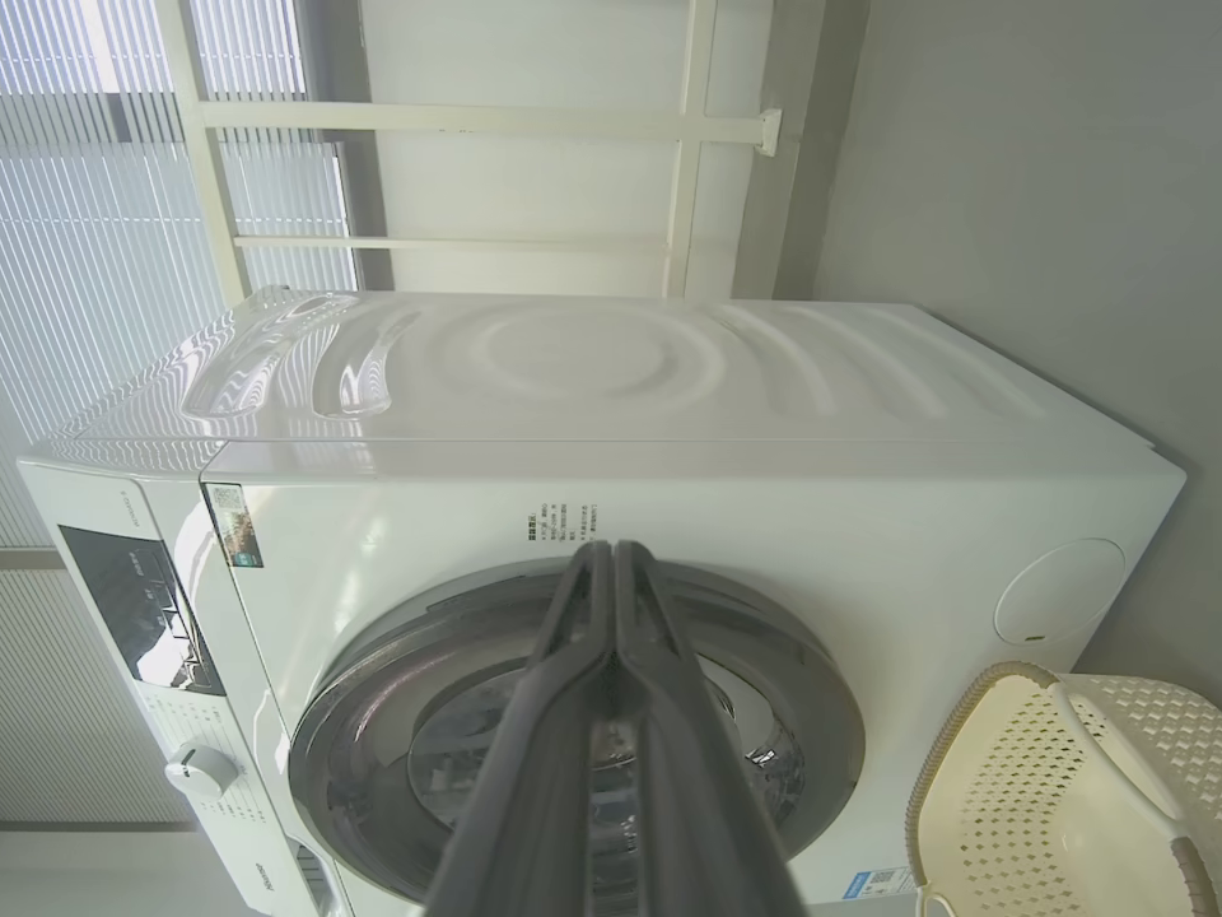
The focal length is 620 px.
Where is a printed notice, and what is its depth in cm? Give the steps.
Pixel: (560, 520)
Edges: (527, 522), (597, 522)
Apparent size = 597 - 527 = 70 px
True size: about 4.8 cm
Distance from the camera = focal length * true size / apparent size = 620 * 4.8 / 70 = 42.5 cm
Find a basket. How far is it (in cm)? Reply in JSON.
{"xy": [1102, 806], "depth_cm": 53.3}
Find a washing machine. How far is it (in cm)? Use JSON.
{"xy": [327, 494], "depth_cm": 40.9}
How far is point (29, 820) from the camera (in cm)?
213.5
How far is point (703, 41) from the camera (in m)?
1.052
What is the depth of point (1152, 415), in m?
0.496
